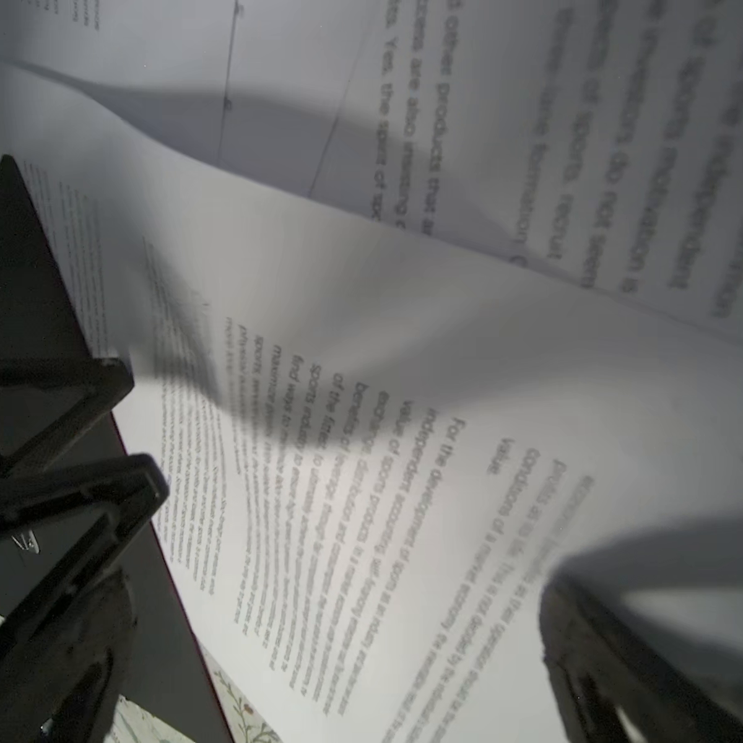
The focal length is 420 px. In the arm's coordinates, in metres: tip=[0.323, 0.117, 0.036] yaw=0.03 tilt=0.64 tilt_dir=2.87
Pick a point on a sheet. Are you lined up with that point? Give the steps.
Sheet: pixel (412, 421)
Spot straight below the gripper: (393, 530)
Offset right in the image ≈ 0.005 m
Offset up in the image ≈ 0.033 m
Image right, in the arm's axes = (cos(yaw), sin(yaw)) = (cos(0.03), sin(0.03)) = (1.000, 0.030)
Image up, in the arm's axes = (-sin(yaw), cos(yaw)) = (-0.030, 1.000)
Move = offset right * image right + offset up * image up = 0.005 * (1.000, 0.030) + 0.033 * (-0.030, 1.000) = (0.004, 0.033) m
New position = tip + move = (0.323, 0.117) + (0.004, 0.033) = (0.327, 0.150) m
Distance to move = sqrt(0.004^2 + 0.033^2) = 0.033 m
Lined up (within 0.02 m)? 0.033 >= 0.02, so no
